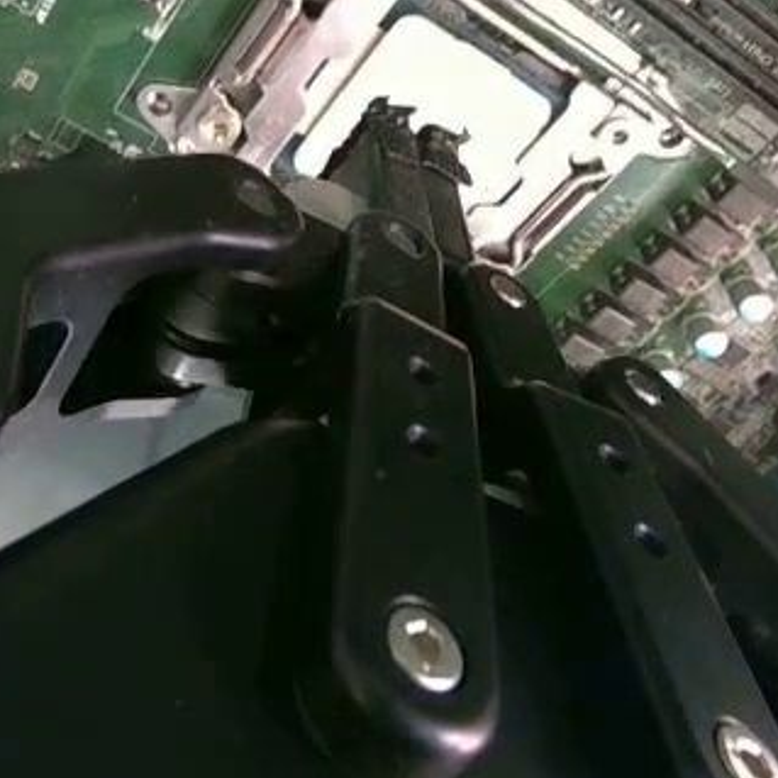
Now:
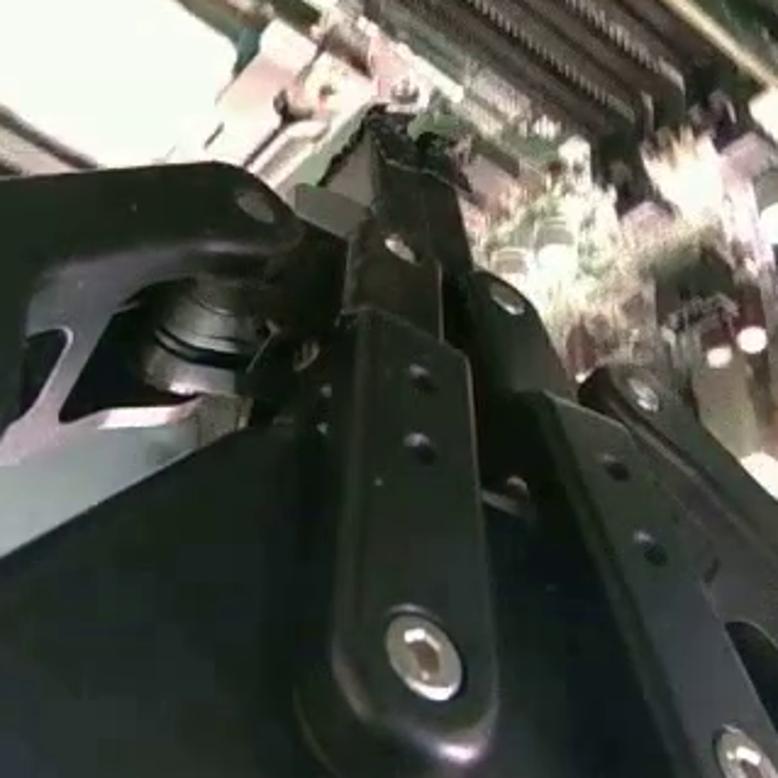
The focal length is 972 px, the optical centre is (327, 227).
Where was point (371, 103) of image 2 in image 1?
[644, 149]
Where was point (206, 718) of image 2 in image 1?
on the gripper
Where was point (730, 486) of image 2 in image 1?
on the gripper
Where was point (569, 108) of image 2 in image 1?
out of view
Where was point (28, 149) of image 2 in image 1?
hidden
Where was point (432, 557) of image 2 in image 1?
on the gripper
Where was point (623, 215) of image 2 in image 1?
out of view
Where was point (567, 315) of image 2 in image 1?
out of view
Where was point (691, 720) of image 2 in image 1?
on the gripper
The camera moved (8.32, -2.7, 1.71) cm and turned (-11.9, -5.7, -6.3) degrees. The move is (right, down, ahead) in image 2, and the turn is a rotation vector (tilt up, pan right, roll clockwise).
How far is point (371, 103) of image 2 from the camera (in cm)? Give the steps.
In image 1: (644, 149)
Lens distortion: small
Without the rotation = (644, 149) rotated by (11.9, 5.7, 6.3) degrees = (788, -23)
Disparity in x = 788 - 371 = 417 px
Pixels from centre = 788 - 327 = 461 px
Depth = (focal length × move right - pixels from centre × move ahead) / disparity = (972 × 8.32 - 461 × 1.71) / 417 = (8087.04 - 788.31) / 417 = 7298.73 / 417 = 17.5 cm
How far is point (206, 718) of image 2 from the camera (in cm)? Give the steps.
In image 1: it moves with the camera, so can't triangulate
Depth by eye ≈ 5.9 cm
